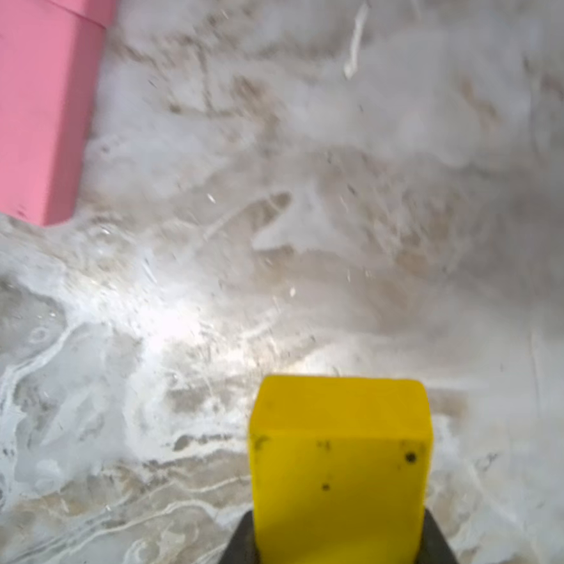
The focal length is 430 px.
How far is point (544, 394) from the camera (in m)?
0.156
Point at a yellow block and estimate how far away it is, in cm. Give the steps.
Location: (339, 435)
Endpoints: (255, 517), (421, 523)
Apparent size = sqrt((421 - 255)^2 + (523 - 517)^2) = 166 px
Real size: about 2.9 cm
Depth = focal length * real size / apparent size = 430 * 2.9 / 166 = 7.5 cm
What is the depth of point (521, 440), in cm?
16.2
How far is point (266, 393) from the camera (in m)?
0.078
